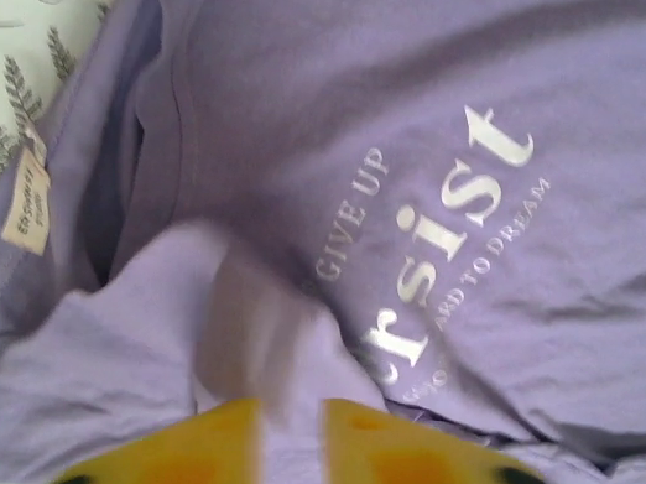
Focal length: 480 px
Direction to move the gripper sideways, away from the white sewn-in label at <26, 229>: right.
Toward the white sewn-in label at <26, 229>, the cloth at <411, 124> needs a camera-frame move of 155 mm left, 45 mm down and 16 mm back.
